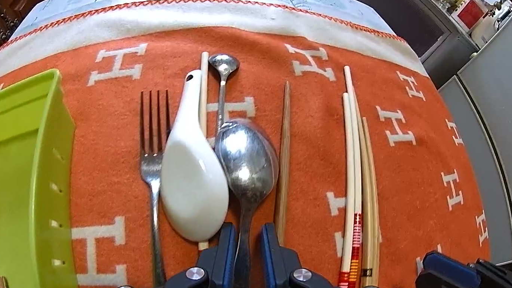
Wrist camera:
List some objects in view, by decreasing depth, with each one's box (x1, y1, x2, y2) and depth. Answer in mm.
1. large metal spoon: [209, 54, 240, 144]; 169 mm
2. metal fork: [140, 90, 171, 287]; 134 mm
3. white ceramic spoon: [161, 69, 229, 242]; 114 mm

